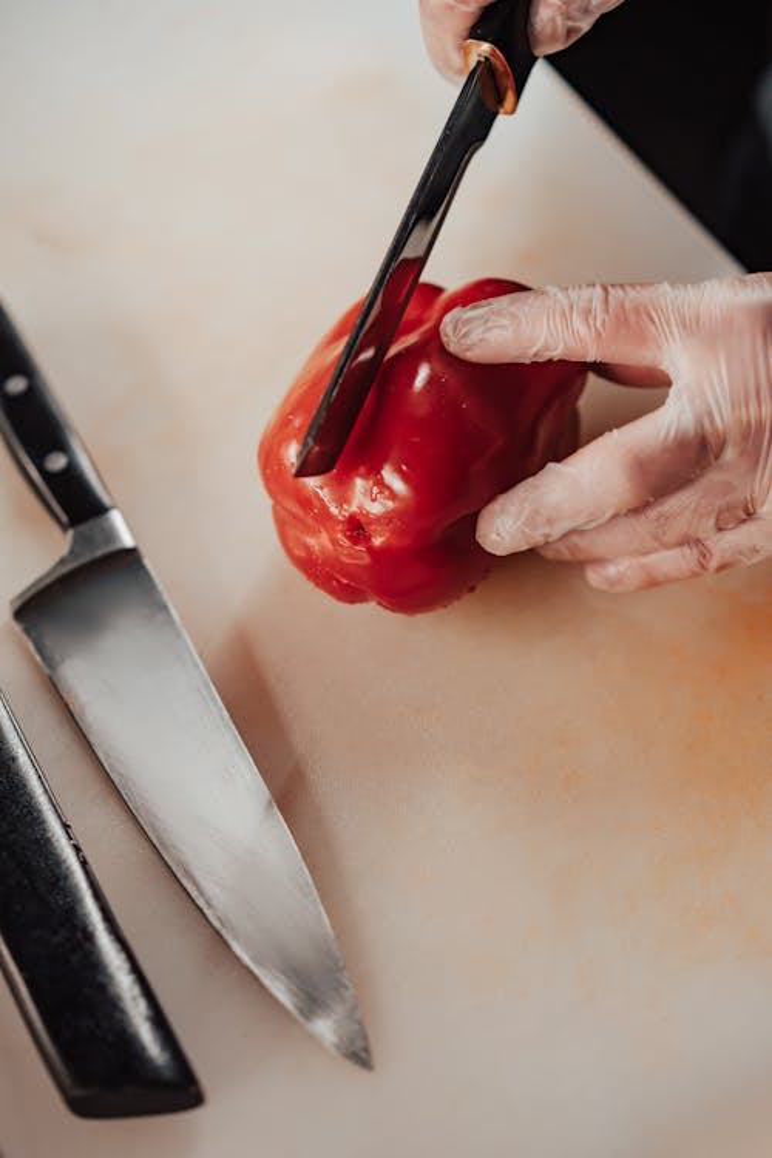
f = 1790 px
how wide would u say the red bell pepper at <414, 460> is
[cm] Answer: 10.6 centimeters
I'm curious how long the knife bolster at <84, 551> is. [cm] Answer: 4.3 centimeters
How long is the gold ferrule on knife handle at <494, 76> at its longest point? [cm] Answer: 2.3 centimeters
